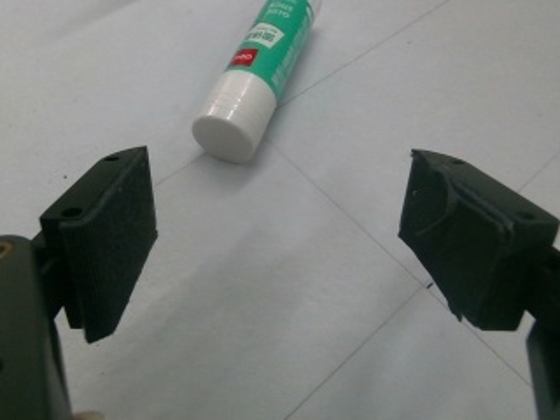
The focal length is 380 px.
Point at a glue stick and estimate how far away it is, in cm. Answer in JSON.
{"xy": [230, 126], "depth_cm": 13.6}
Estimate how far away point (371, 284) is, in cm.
12.8
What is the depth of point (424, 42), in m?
0.19
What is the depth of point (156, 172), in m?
0.15
